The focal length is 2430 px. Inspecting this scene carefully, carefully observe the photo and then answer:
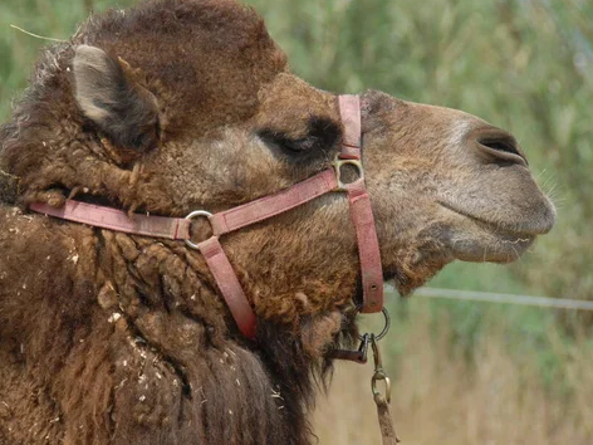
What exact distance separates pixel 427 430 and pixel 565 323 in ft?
7.90

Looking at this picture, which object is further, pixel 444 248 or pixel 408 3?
pixel 408 3

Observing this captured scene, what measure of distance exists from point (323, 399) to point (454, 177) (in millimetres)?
9600

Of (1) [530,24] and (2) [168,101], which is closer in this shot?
(2) [168,101]

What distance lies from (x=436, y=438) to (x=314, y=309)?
9074 millimetres

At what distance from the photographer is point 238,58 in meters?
7.92

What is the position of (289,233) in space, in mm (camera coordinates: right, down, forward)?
(-22, 34, 7789)

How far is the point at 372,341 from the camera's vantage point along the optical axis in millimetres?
8080

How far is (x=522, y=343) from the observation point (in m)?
18.9

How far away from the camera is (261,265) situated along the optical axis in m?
7.69

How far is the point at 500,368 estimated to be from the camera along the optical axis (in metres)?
17.8

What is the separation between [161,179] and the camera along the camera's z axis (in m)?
7.59

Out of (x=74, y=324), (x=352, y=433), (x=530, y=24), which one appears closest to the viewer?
(x=74, y=324)

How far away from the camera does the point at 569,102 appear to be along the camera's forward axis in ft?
66.7

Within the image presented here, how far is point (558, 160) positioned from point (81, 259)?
13093 millimetres

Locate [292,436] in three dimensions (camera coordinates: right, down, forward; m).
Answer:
(-0.01, 0.69, 7.81)

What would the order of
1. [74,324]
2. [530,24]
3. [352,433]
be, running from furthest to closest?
[530,24]
[352,433]
[74,324]

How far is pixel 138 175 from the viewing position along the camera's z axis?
7547 millimetres

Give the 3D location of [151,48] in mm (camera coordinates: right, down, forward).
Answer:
(-461, -553, 7739)

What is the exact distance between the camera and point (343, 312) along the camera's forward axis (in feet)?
26.2

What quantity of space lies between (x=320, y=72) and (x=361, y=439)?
27.2ft

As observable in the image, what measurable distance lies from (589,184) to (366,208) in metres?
11.8

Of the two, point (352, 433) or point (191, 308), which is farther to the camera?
point (352, 433)
